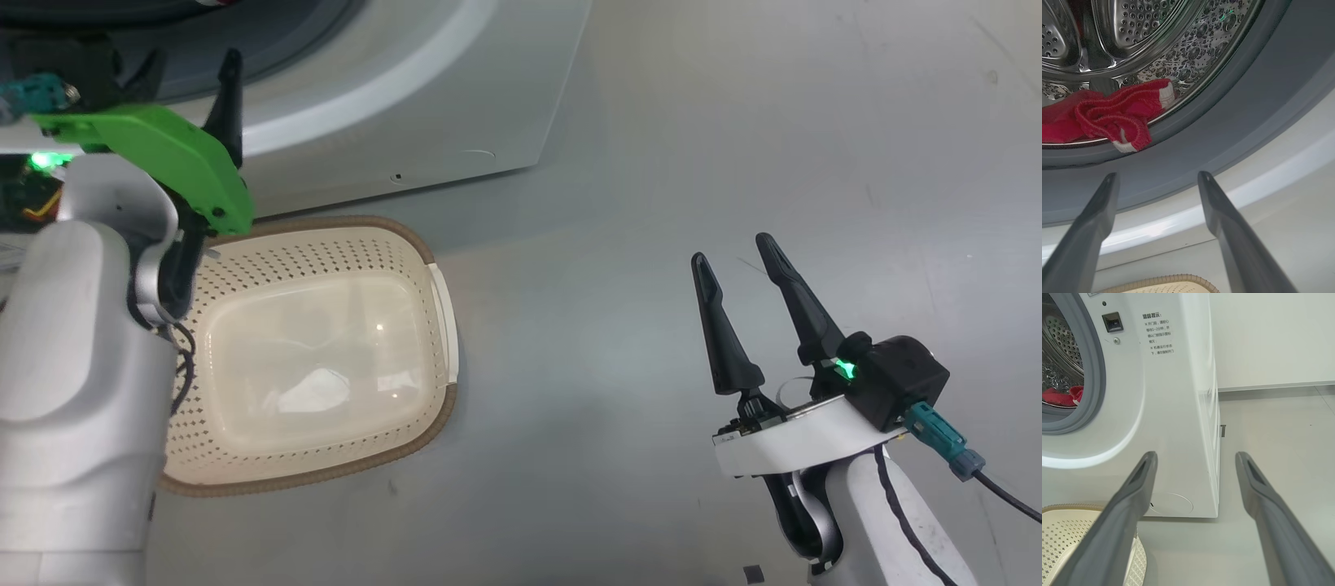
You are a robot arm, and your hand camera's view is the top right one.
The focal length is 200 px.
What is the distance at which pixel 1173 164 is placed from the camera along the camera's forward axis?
14.8 cm

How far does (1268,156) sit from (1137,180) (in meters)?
0.10

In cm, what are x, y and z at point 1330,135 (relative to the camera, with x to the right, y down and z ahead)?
(10.5, -0.8, 16.4)

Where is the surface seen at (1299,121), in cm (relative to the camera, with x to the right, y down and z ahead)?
(7.0, -1.6, 13.9)

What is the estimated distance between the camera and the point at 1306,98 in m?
0.10

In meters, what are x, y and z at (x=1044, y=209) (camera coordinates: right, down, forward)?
(-0.105, 0.047, 0.131)

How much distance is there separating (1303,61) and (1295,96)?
1.6 cm

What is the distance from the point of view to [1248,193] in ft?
0.66

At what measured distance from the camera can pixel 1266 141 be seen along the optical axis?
0.12 m

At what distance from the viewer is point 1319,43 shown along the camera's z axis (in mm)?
89

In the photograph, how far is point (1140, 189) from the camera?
14.7cm

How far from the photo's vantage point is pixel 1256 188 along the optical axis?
0.20m

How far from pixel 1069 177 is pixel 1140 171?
0.199 ft

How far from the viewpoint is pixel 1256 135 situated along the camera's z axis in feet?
0.39

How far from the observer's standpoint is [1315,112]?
135mm
